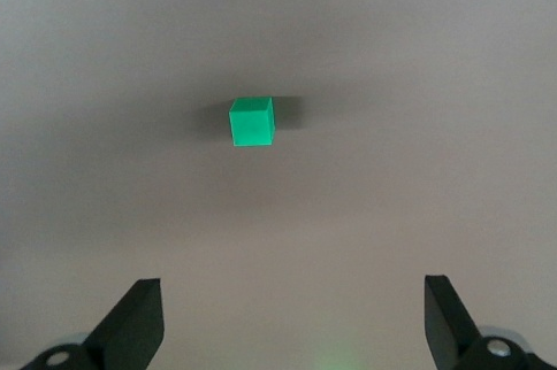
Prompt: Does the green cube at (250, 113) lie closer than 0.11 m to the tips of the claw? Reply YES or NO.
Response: NO

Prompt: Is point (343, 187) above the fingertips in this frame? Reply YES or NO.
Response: YES

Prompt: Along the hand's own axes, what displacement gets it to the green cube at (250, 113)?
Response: 0.052 m to the left; 0.042 m up; 0.240 m forward

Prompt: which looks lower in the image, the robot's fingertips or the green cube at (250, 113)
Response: the robot's fingertips

